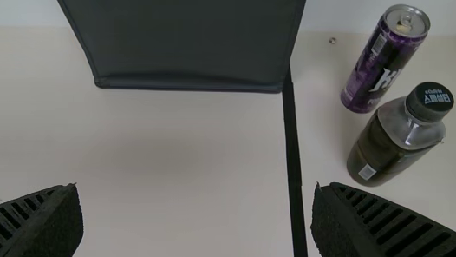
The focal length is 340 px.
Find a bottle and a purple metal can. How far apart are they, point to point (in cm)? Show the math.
Bottle: pixel (405, 128), depth ≈ 36.0 cm
Purple metal can: pixel (400, 30), depth ≈ 39.5 cm
Difference in the image plane ≈ 11.9 cm
Depth difference = 39.5 - 36.0 = 3.5 cm
Distance = sqrt(difference in the image plane^2 + depth difference^2) = sqrt(11.9^2 + 3.5^2) = 12.4 cm
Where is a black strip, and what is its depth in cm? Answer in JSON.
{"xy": [291, 133], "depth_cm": 50.6}
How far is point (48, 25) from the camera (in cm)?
59.0
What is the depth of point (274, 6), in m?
0.391
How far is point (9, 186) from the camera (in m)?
0.463
